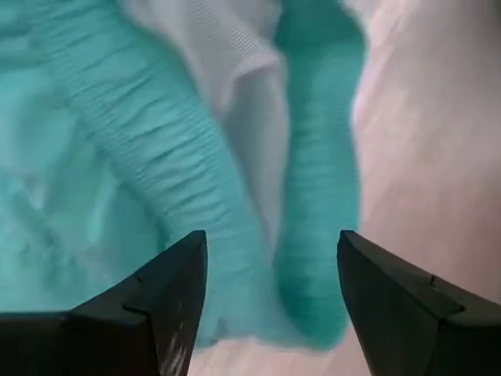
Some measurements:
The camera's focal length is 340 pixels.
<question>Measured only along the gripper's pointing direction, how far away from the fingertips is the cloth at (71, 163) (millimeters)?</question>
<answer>Close to 64 mm.</answer>
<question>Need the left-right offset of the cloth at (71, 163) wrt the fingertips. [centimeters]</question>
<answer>It comes to 9.3 cm to the left.</answer>
